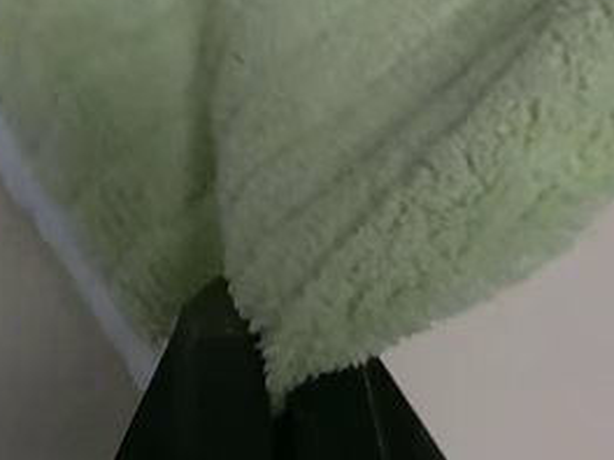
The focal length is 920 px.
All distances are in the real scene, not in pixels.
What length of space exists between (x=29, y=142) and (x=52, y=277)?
0.033m

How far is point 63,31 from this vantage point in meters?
0.143

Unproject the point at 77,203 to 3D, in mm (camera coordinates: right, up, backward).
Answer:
(-36, 4, -138)

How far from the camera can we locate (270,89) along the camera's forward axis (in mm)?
139

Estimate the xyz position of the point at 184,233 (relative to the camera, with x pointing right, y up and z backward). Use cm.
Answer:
(-1.8, -0.1, -13.6)

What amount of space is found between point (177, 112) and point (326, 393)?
0.064 meters

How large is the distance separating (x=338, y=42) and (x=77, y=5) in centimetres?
4.2

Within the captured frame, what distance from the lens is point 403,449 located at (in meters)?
0.086

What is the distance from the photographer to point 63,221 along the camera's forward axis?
0.456ft

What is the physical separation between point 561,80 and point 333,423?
8.0 cm

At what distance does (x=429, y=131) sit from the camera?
13.8 cm

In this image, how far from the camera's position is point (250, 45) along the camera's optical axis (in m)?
0.142

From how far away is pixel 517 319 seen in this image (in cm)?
17.2

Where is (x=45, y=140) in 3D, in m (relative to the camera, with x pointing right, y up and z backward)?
(-0.041, 0.014, -0.140)

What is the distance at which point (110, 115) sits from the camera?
0.140m

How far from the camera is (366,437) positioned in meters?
0.086
